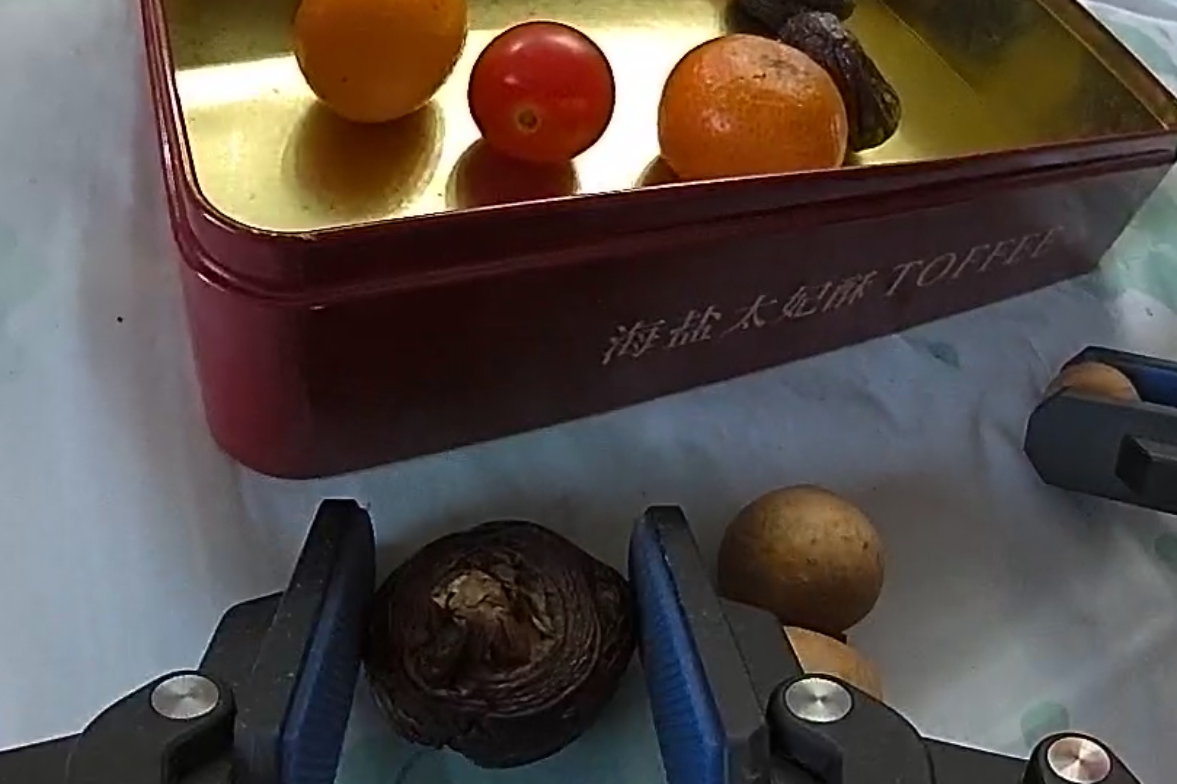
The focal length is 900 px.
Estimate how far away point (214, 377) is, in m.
0.12
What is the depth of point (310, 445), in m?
0.13
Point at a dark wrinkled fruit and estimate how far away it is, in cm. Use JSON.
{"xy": [496, 640], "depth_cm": 10.2}
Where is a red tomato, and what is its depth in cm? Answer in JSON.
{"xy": [537, 82], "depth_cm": 17.3}
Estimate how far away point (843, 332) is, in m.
0.16
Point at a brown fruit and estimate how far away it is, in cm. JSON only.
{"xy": [796, 554], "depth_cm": 11.7}
